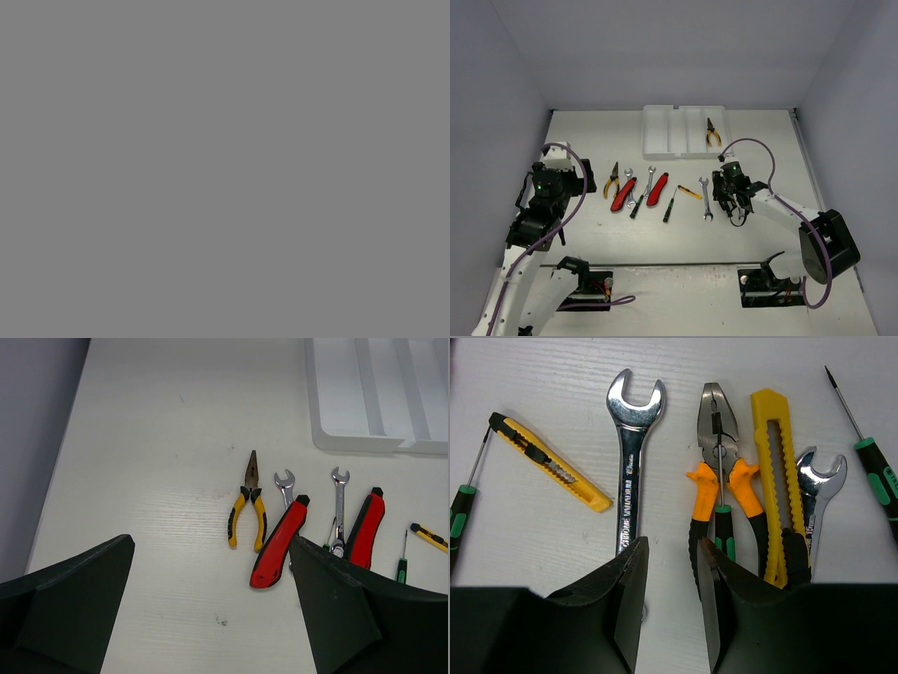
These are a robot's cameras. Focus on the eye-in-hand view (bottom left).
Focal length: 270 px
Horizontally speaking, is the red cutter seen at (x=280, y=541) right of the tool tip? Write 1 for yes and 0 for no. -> 1
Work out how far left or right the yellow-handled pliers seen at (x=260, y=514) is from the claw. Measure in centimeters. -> 6.3 cm to the right
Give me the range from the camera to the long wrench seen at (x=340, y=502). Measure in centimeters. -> roughly 42.6 cm
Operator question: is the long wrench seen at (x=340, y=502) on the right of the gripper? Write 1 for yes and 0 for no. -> 1
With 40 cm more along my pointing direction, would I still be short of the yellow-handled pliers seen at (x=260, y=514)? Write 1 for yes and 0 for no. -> 0
